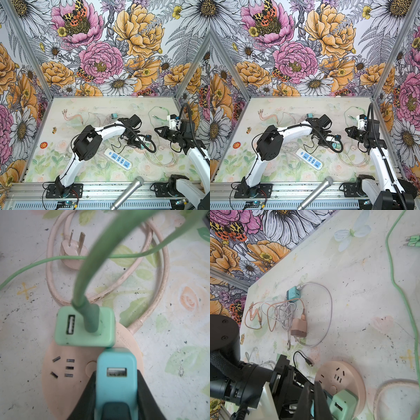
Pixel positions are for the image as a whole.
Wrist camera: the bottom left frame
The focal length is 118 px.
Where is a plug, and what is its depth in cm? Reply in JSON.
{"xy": [116, 373], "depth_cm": 7.5}
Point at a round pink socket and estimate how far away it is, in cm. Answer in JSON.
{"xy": [65, 384], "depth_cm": 11.2}
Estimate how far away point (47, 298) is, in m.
0.16
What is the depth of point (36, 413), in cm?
13.4
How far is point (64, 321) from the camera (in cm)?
7.9
